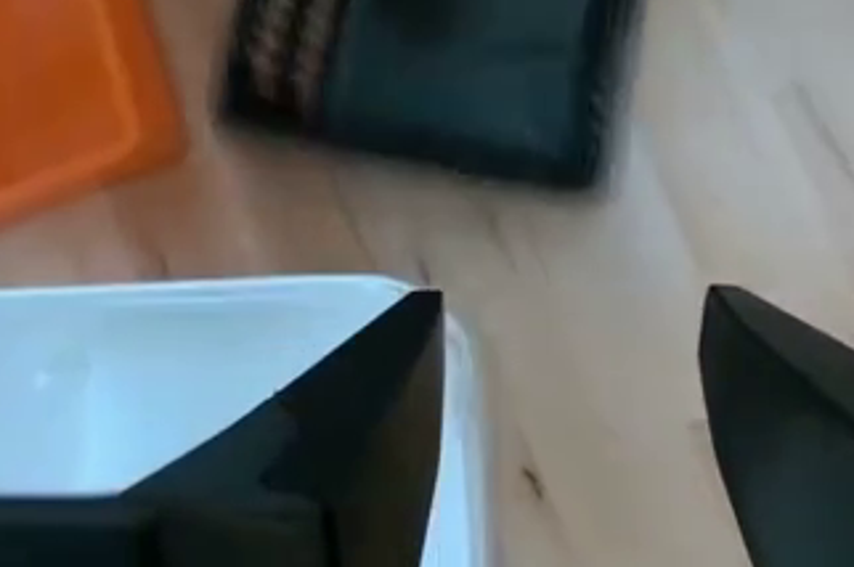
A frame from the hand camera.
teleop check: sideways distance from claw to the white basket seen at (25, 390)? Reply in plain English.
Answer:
The off-center distance of the white basket seen at (25, 390) from the gripper centerline is 15.8 centimeters left.
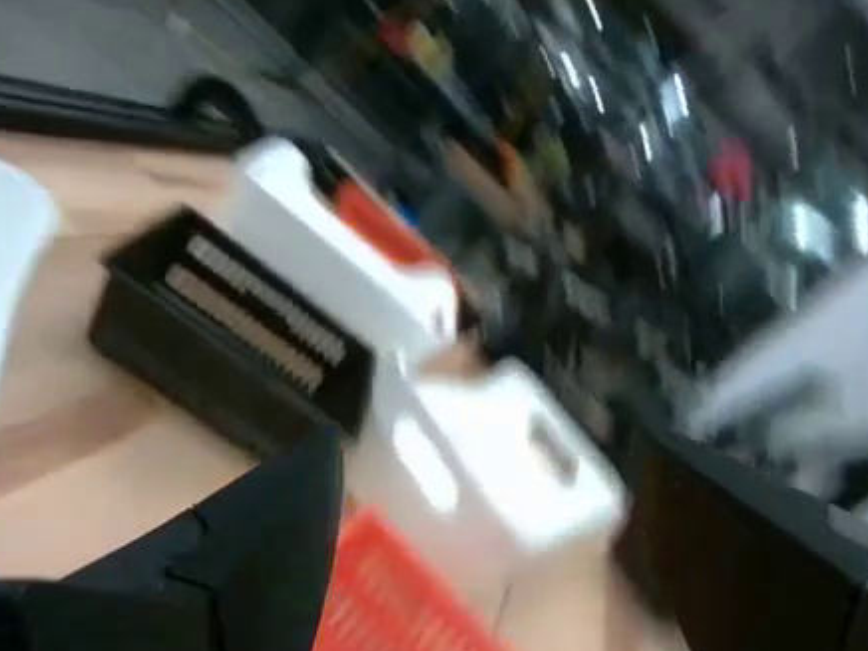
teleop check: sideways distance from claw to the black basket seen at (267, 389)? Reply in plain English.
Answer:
The off-center distance of the black basket seen at (267, 389) from the gripper centerline is 9.2 centimeters left.
